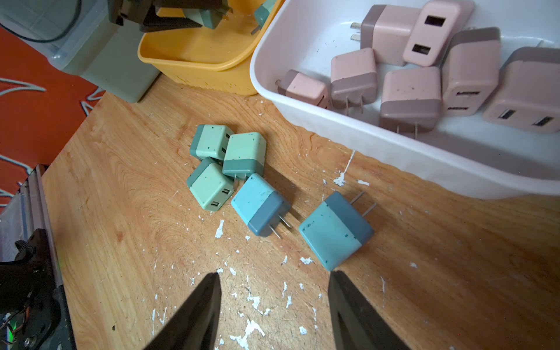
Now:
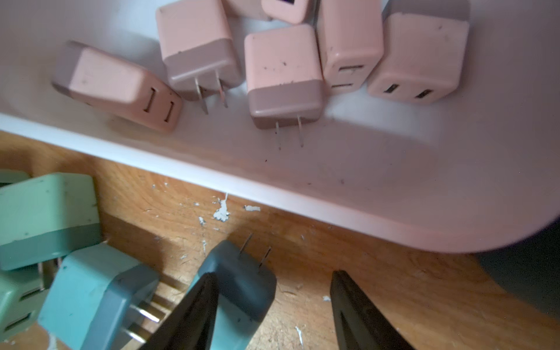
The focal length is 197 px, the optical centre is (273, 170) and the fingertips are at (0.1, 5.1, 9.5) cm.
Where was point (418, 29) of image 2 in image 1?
[539, 71]
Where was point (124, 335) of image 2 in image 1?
[269, 228]
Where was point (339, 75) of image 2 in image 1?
[456, 98]
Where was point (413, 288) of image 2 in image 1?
[511, 288]
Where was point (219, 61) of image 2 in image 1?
[366, 84]
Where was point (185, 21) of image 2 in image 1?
[349, 63]
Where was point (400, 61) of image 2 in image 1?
[516, 92]
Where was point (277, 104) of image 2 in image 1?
[402, 111]
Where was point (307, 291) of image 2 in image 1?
[397, 253]
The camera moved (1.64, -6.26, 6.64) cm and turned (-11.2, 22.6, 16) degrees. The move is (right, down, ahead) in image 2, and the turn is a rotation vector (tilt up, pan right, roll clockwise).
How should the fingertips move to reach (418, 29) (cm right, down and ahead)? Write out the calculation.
Same point in image 1: (539, 71)
Lens distortion: small
Corrected for the turn = (539, 71) rotated by (11.2, -22.6, -16) degrees = (379, 10)
Disparity in x = 379 − 418 = -39 px
Pixels from centre = 379 − 273 = 106 px
Depth = (focal length × move right − pixels from centre × move ahead) ÷ disparity = (197 × 1.64 − 106 × 6.64) ÷ (-39) = (323.08 − 703.84) ÷ (-39) = -380.76 ÷ (-39) = 9.8 cm
Right of the camera ≈ 7.2 cm
Down from the camera ≈ -6.6 cm
Offset = (right, down, depth) − fingertips = (7.2, -6.6, 9.8) − (0.1, 5.1, 9.5) = (7.1, -11.7, 0.3) cm
Between the fingers? no
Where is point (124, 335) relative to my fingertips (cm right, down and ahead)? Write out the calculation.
Same point in image 1: (269, 228)
Lens distortion: small
Corrected for the turn = (269, 228) rotated by (11.2, -22.6, -16) degrees = (201, 201)
Disparity in y = 201 − 335 = -134 px
Pixels from centre = 201 − 170 = 31 px
Depth = (focal length × move down − pixels from centre × move ahead) ÷ disparity = (197 × (-6.26) − 31 × 6.64) ÷ (-134) = (-1233.22 − 205.84) ÷ (-134) = -1439.06 ÷ (-134) = 10.7 cm
Right of the camera ≈ -8.1 cm
Down from the camera ≈ 8.4 cm
Offset = (right, down, depth) − fingertips = (-8.1, 8.4, 10.7) − (0.1, 5.1, 9.5) = (-8.2, 3.3, 1.2) cm
Between the fingers? no
